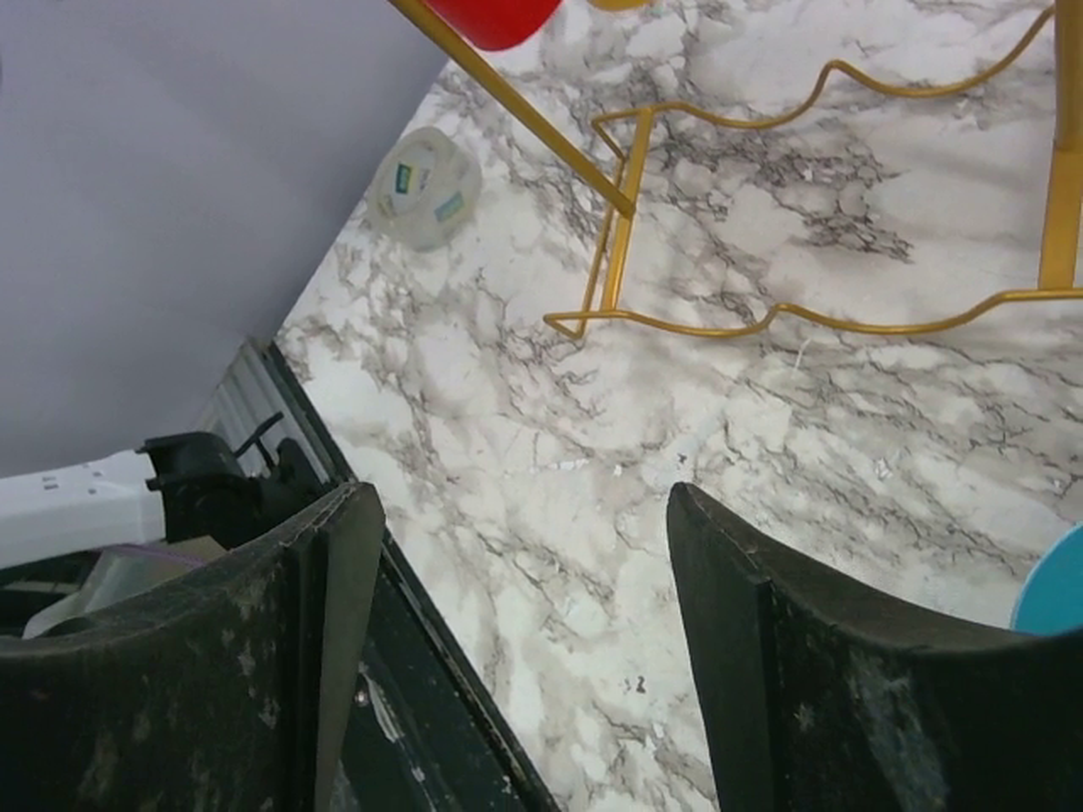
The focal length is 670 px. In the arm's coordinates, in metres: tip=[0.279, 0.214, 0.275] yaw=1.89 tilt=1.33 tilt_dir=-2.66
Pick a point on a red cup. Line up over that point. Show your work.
Red cup: at (501, 32)
Spot straight below the gripper: (828, 607)
Gap right in the image: about -0.060 m
Gap up in the image: about 0.270 m
Image right, in the arm's axes = (cos(yaw), sin(yaw)) = (cos(1.89), sin(1.89)) = (-0.314, 0.949)
Image up, in the arm's axes = (-sin(yaw), cos(yaw)) = (-0.949, -0.314)
Move = gap right * image right + gap up * image up = -0.060 * (-0.314, 0.949) + 0.270 * (-0.949, -0.314) = (-0.237, -0.142) m
New position = tip + move = (0.279, 0.214) + (-0.237, -0.142) = (0.042, 0.072) m
Distance to move = sqrt((-0.237)^2 + (-0.142)^2) = 0.276 m
Already lined up (within 0.02 m)? 0.276 >= 0.02, so no
